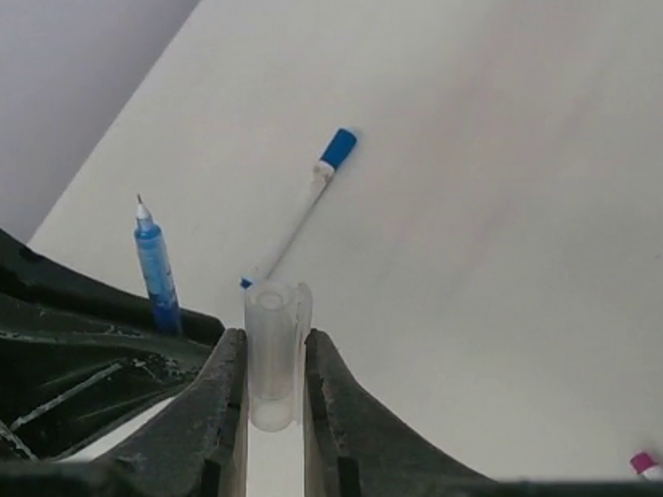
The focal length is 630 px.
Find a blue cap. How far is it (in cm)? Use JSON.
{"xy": [343, 140], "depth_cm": 48.0}
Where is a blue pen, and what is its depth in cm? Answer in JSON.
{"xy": [150, 245], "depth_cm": 20.9}
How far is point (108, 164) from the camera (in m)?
0.687
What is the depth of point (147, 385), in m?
0.235
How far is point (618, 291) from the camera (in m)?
0.323
